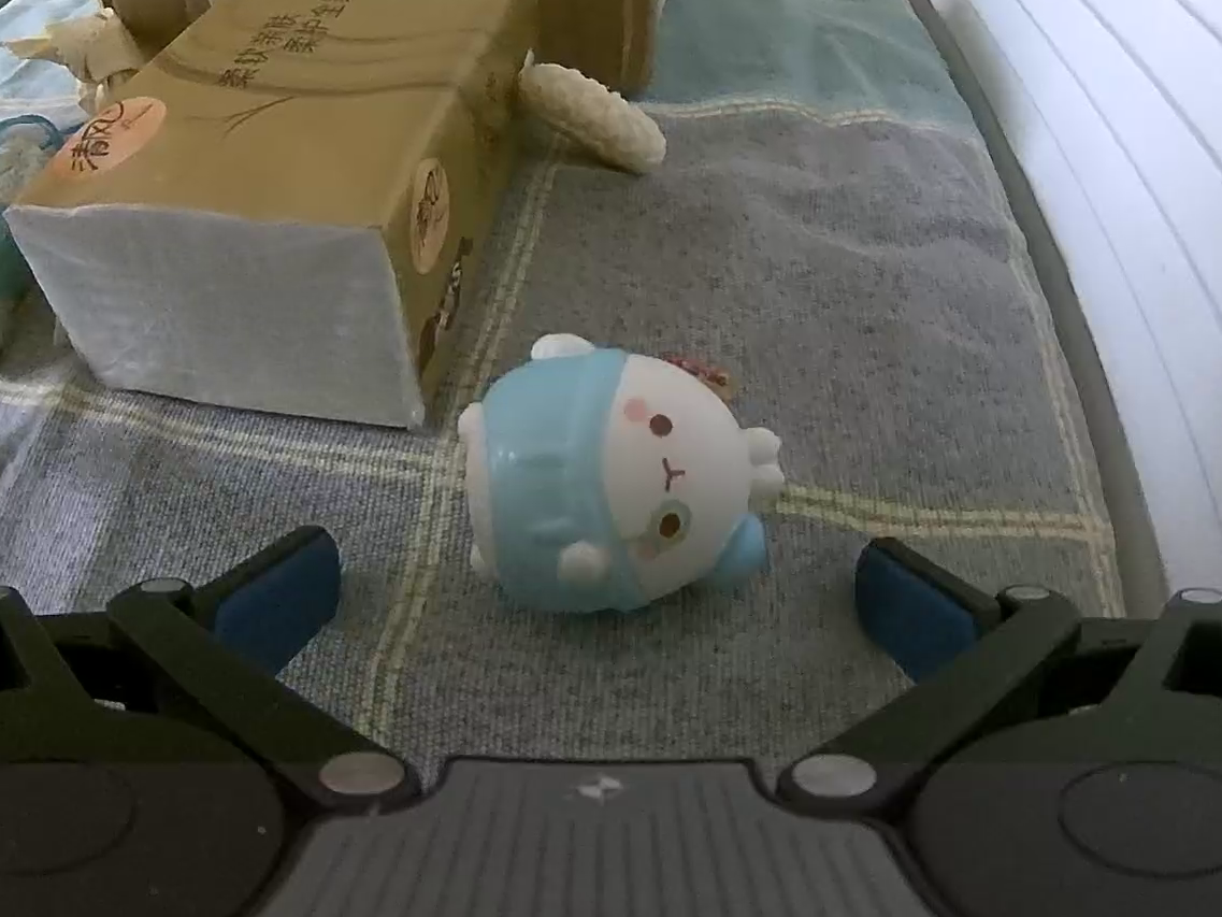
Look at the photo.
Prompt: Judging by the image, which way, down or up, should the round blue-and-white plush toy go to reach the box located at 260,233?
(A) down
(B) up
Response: B

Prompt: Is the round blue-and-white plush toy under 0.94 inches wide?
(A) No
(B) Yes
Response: A

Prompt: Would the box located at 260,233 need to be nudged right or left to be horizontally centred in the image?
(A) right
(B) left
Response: A

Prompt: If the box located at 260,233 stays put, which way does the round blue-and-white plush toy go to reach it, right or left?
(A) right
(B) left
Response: B

